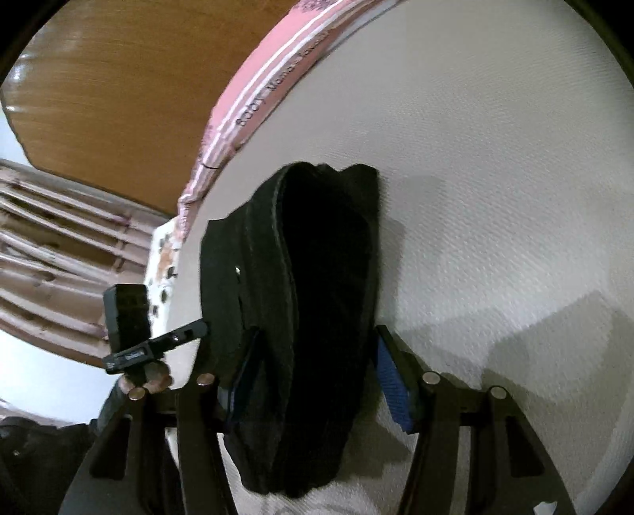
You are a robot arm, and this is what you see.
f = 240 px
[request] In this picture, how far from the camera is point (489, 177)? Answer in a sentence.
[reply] It's roughly 88 millimeters from the lens.
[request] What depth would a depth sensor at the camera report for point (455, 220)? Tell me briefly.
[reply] Looks like 100 millimeters.
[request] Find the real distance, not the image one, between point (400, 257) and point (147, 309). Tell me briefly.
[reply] Somewhere around 341 millimeters.
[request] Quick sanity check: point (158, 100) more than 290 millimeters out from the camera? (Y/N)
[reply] Y
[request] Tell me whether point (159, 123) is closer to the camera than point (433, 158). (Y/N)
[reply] N
